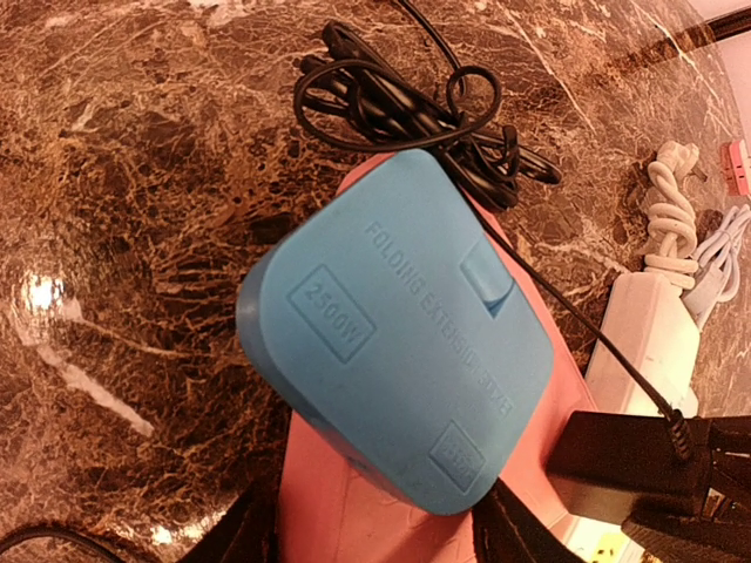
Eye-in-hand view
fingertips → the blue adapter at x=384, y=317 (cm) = 5.5
